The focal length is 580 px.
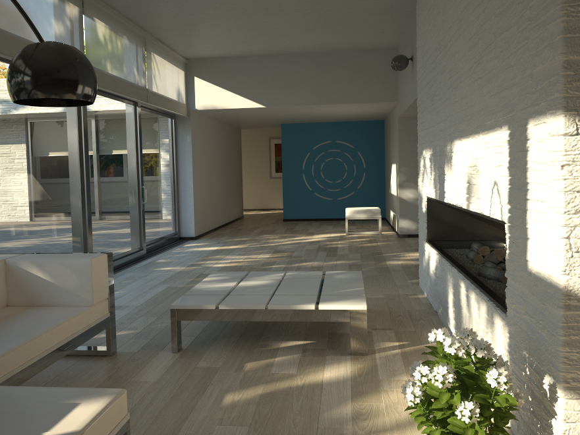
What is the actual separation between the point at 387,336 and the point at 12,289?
2382 mm

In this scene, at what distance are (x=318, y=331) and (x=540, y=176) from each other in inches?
93.0

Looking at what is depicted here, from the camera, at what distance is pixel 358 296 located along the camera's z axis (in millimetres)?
3806

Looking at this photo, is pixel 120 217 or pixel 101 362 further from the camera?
pixel 120 217

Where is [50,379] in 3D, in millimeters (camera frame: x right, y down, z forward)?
(-1336, 902, 3240)

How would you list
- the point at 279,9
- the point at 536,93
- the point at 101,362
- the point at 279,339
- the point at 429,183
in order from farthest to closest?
1. the point at 279,9
2. the point at 429,183
3. the point at 279,339
4. the point at 101,362
5. the point at 536,93

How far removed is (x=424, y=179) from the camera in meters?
5.14

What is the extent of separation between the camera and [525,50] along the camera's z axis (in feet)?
7.22

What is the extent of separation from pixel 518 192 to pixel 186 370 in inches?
80.7

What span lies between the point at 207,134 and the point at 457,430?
9.57 metres

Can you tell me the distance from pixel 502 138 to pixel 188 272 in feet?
15.5

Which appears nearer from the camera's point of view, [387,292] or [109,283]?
[109,283]

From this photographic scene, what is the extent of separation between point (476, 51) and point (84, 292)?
2.53m

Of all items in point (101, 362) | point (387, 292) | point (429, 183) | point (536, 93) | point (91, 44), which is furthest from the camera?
point (91, 44)

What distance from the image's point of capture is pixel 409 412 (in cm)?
273

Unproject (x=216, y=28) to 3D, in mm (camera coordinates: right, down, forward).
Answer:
(-980, -2518, 7721)

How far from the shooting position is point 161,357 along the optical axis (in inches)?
141

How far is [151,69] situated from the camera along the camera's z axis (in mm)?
7968

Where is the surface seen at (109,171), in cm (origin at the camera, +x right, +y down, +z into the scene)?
(-216, -55, 689)

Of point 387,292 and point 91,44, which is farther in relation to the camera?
point 91,44

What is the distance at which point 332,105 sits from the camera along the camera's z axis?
9618 mm

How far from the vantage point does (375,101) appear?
31.0ft

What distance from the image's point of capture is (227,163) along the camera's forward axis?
1270 centimetres
